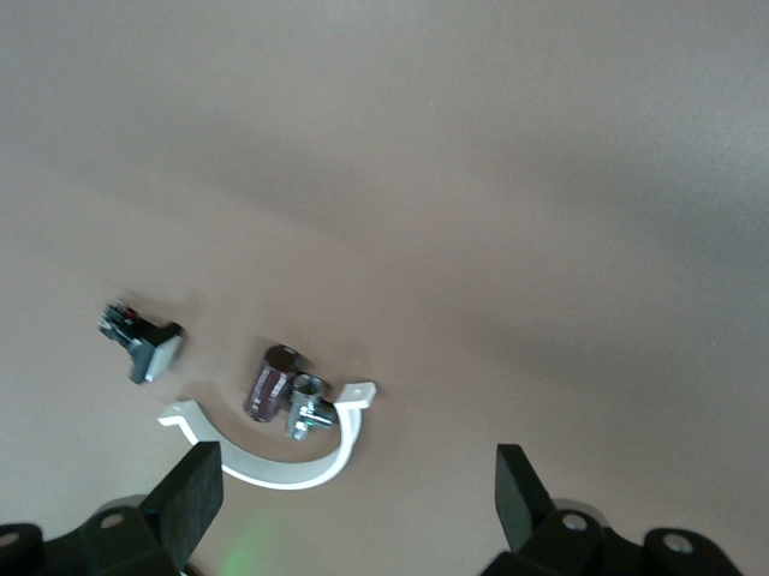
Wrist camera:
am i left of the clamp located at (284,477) No.
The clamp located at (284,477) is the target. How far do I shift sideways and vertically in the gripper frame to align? Left: 3.3 inches and down: 4.9 inches.
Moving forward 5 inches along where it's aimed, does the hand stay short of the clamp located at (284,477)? Yes.
